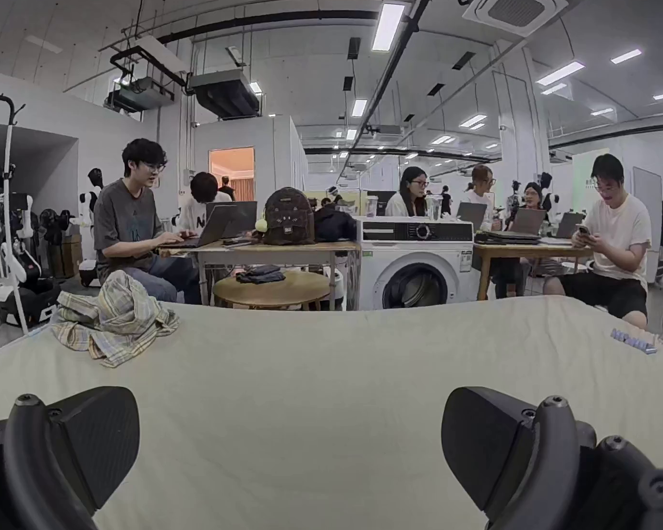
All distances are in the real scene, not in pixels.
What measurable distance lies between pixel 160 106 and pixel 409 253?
239.64 inches

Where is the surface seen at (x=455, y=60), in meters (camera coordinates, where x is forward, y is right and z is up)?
(5.562, 3.575, 5.317)

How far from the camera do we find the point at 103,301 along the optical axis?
49.6 cm

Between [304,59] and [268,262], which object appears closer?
[268,262]

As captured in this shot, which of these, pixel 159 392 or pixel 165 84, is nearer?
pixel 159 392

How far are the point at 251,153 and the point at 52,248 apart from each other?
4.459 metres

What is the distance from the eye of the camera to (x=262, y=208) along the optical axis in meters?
5.867

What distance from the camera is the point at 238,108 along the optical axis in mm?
4824

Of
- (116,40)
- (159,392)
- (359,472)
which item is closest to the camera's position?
(359,472)

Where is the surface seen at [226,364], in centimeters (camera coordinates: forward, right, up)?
(51.8, -21.4, -21.1)

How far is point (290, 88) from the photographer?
6228 millimetres

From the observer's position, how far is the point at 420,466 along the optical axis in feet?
0.948

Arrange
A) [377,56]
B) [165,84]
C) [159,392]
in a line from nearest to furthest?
[159,392]
[165,84]
[377,56]

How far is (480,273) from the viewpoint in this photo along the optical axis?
52.44 inches

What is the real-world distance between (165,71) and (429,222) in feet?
16.831

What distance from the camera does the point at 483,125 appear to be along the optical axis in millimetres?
6002

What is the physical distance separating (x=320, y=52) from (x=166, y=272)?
6580 mm

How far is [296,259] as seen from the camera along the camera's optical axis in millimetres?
1321

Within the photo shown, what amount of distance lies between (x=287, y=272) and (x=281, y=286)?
0.339m

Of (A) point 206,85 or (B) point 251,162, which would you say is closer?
(A) point 206,85

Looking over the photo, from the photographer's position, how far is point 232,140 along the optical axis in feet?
17.750

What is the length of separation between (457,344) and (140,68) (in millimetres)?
6076

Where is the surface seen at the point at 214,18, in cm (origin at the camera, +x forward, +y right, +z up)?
(334.7, -195.6, 461.1)
